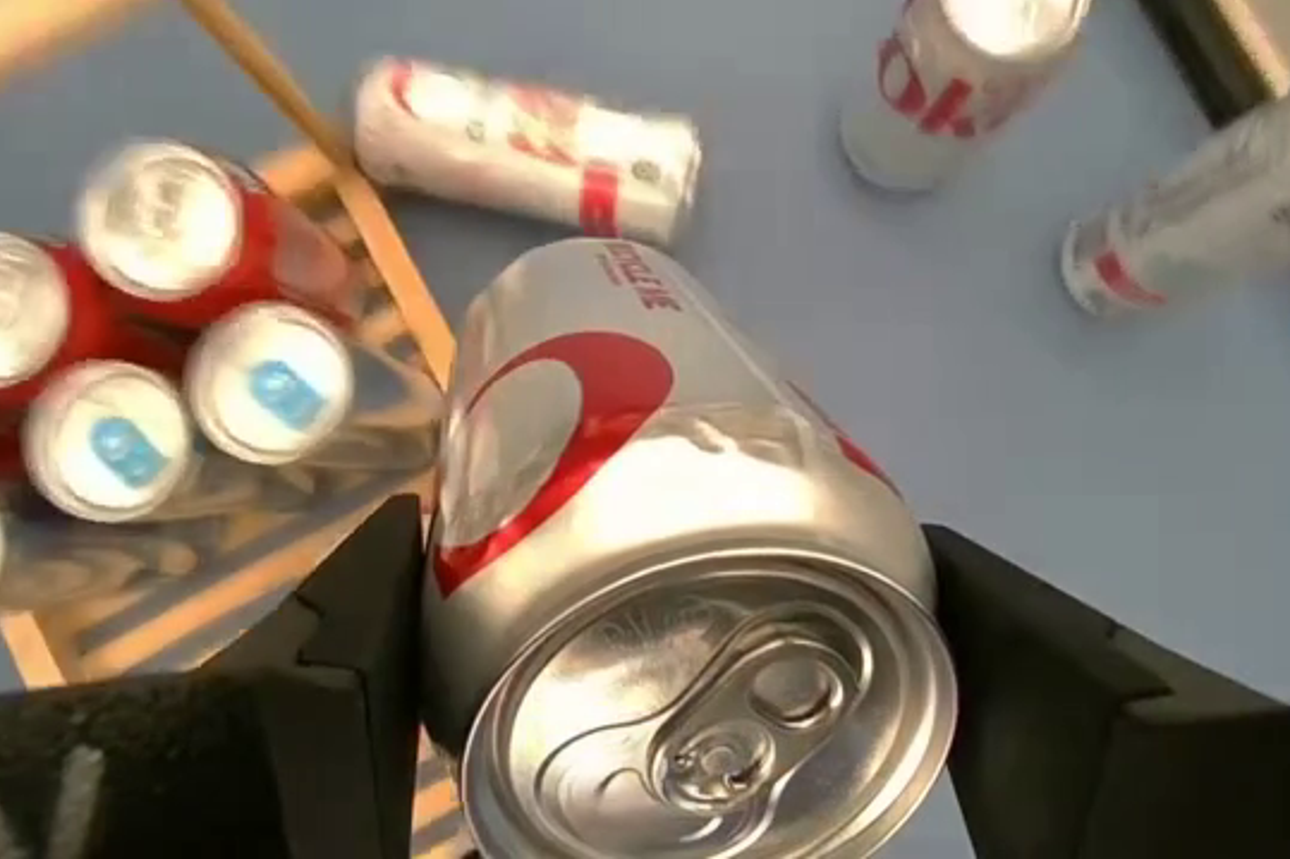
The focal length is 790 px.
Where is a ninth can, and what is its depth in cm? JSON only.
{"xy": [671, 623], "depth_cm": 7.7}
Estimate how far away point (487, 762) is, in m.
0.079
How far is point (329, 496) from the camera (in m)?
0.385
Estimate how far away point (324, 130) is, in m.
0.341
